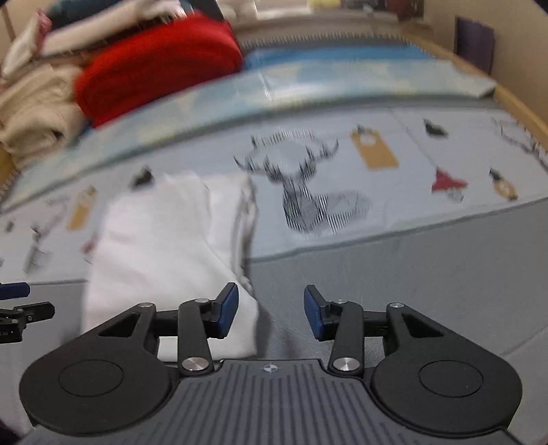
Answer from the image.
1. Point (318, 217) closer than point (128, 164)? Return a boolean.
True
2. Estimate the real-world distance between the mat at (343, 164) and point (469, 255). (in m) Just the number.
0.238
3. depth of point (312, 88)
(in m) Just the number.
0.562
